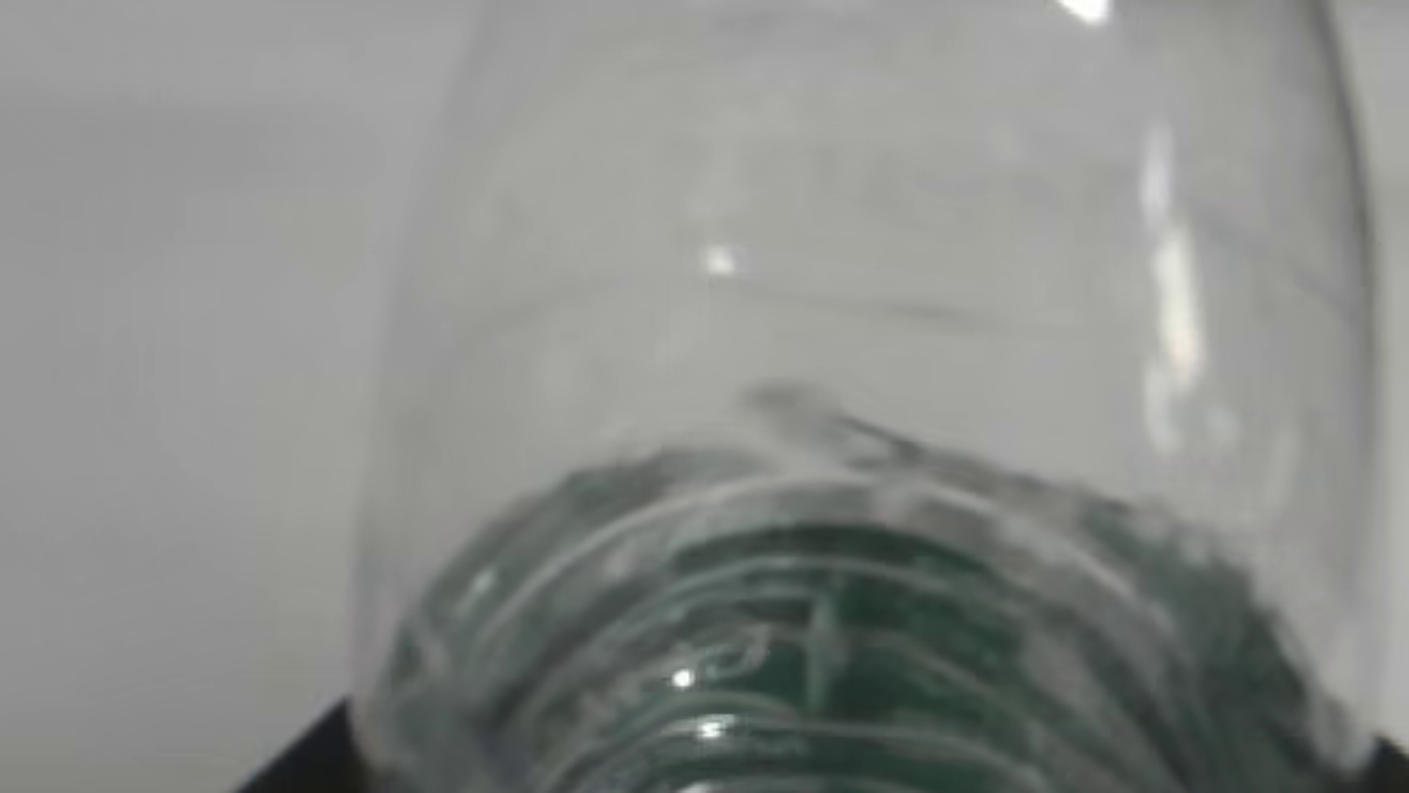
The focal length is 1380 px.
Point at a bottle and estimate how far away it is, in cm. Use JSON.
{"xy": [800, 226], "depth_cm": 34.9}
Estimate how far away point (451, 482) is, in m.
0.257
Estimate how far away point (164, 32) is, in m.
0.437
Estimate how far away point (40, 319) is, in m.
0.295
